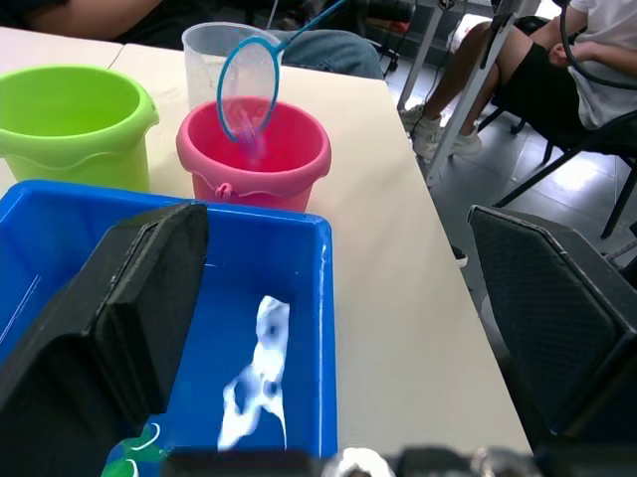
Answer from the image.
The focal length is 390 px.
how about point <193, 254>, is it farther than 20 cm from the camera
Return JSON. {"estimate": false}
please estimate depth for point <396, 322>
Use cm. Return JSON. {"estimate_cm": 31.3}
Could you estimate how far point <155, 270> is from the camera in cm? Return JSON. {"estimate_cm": 6.4}
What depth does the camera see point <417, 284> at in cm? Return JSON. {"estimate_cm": 34.9}
